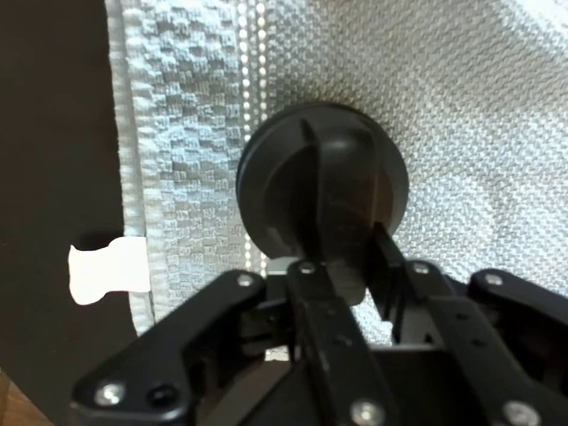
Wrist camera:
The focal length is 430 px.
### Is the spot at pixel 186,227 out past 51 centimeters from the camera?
no

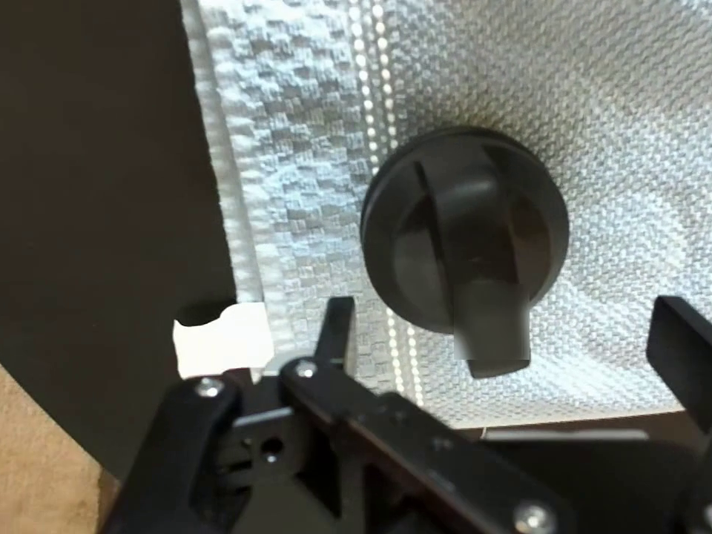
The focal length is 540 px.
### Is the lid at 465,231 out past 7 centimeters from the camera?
yes

